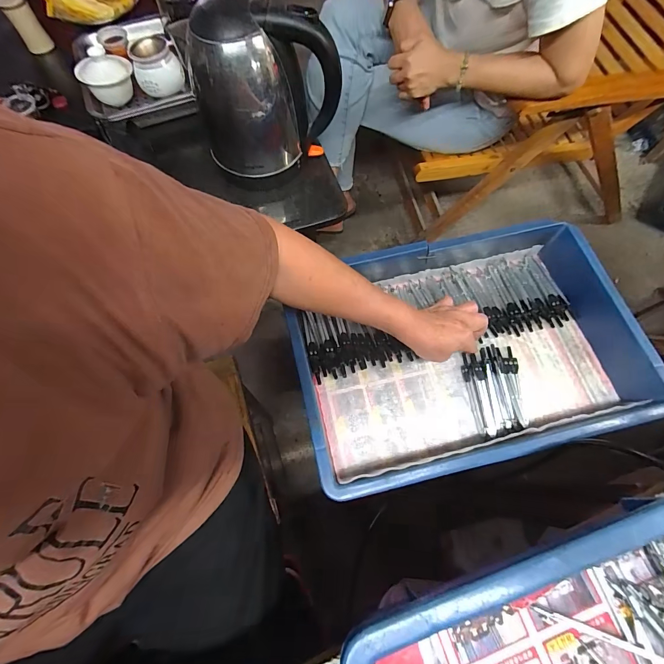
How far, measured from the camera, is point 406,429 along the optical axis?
18.06 inches

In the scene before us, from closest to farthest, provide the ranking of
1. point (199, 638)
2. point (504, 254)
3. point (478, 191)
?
1. point (199, 638)
2. point (504, 254)
3. point (478, 191)

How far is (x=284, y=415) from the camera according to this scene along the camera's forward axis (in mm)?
938

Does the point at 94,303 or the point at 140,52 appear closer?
the point at 94,303

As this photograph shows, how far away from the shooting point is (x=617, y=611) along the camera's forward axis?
24.8cm

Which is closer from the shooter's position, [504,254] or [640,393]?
[640,393]

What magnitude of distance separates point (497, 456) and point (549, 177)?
49.27 inches

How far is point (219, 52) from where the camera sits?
39.8 cm

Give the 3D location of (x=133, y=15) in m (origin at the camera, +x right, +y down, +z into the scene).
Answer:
(-0.361, -0.574, 0.637)

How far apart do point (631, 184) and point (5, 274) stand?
1701 millimetres

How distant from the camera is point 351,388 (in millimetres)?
481

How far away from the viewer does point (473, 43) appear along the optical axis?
64.7 centimetres

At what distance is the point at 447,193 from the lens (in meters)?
1.20

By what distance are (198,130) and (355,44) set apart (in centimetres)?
34.4

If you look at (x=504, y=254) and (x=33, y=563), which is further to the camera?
(x=504, y=254)

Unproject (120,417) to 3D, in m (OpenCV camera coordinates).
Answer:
(-0.115, 0.047, 0.191)

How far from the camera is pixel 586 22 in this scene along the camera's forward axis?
1.649 feet

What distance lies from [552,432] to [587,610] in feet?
0.61

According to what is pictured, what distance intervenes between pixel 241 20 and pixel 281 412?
0.79 metres

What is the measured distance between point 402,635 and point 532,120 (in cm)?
110.2

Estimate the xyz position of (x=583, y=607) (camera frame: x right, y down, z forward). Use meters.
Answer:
(0.179, 0.196, 0.250)

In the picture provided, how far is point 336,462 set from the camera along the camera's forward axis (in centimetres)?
43.8

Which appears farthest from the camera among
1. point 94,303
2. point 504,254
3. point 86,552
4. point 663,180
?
point 663,180
